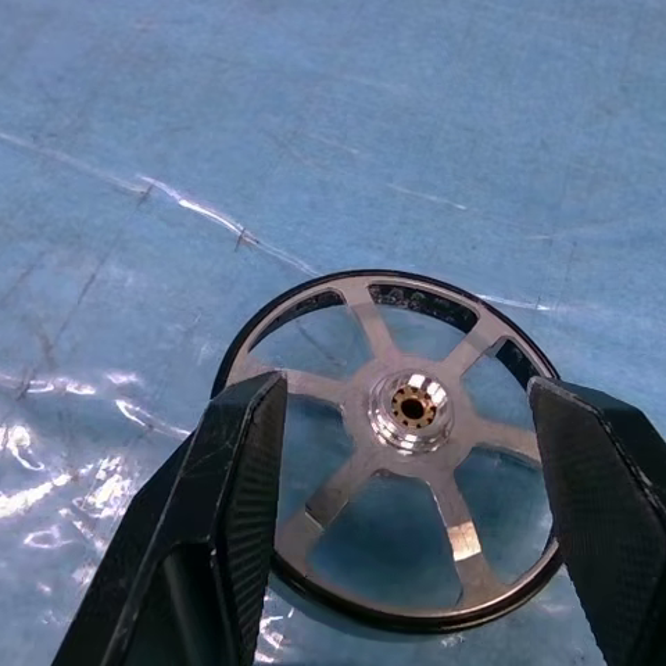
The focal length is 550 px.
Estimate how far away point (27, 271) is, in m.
0.164
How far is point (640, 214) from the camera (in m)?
0.164
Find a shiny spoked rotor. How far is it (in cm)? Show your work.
Location: (412, 423)
Endpoints: (384, 271), (387, 627)
Apparent span = √((387 − 384)² + (627 − 271)²) = 356 px
Actual span ≈ 8.6 cm
Depth = focal length × actual span / apparent span = 550 × 8.6 / 356 = 13.3 cm
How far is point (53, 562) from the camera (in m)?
0.130
